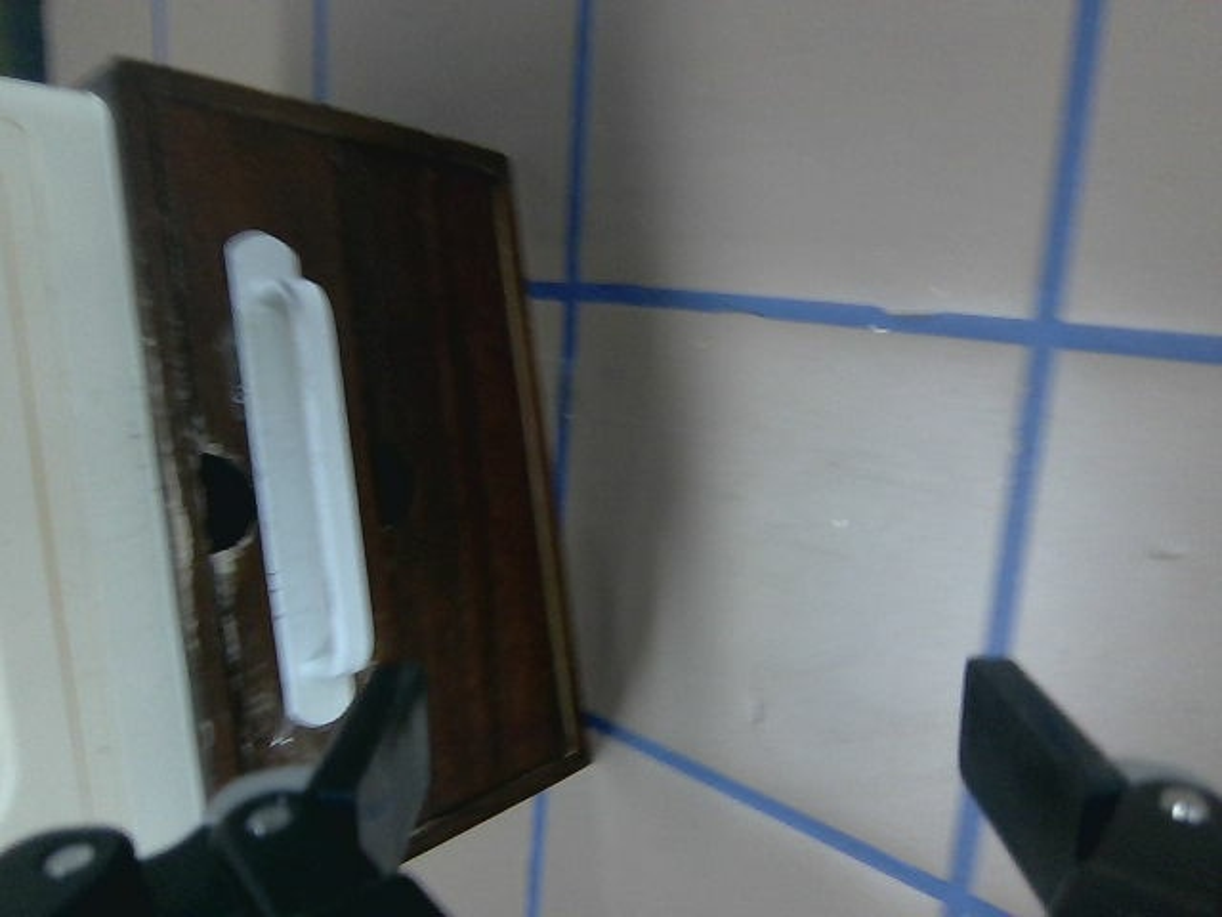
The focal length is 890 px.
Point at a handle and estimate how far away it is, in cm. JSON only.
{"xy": [281, 310], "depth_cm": 36.3}
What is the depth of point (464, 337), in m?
0.454
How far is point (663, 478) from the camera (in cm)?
45.2
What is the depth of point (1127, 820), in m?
0.098
